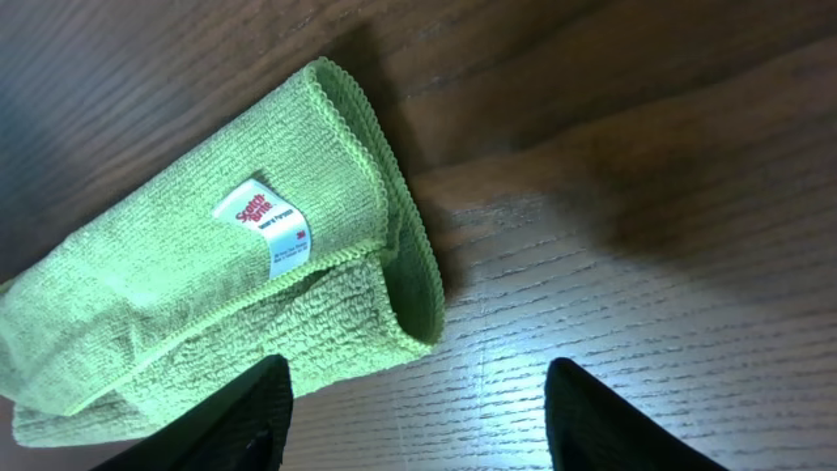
<question>The little white tag @ (254, 208) is the target. How far do I shift sideways and vertically to align?
[A] right 53 millimetres, down 20 millimetres
[B] left 53 millimetres, down 20 millimetres
[C] left 53 millimetres, up 20 millimetres
[D] right 53 millimetres, up 20 millimetres</question>
<answer>C</answer>
<question>How far is it, along the gripper's heading, from the fingertips to the little white tag @ (254, 208)?
[A] 59 millimetres
[B] 203 millimetres
[C] 378 millimetres
[D] 109 millimetres</question>
<answer>A</answer>
<question>Camera view: the cloth @ (147, 313) left or right of the gripper?
[A] right
[B] left</question>
<answer>B</answer>
